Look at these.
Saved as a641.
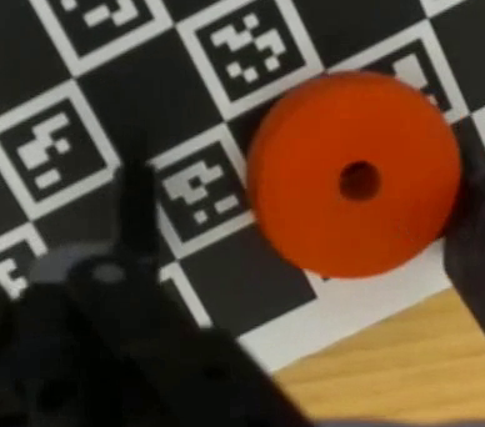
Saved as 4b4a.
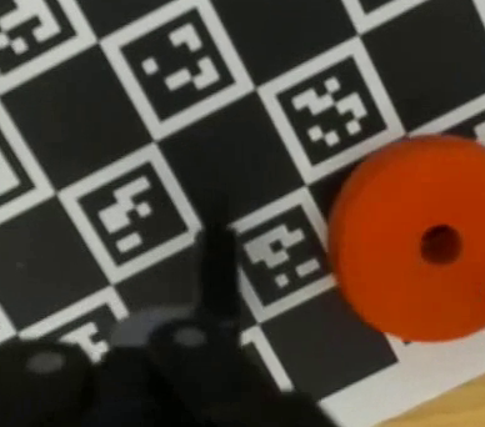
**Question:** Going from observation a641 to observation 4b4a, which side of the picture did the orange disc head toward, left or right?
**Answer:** Right.

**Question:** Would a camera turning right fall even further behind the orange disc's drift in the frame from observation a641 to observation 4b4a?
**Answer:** No.

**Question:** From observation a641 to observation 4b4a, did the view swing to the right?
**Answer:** No.

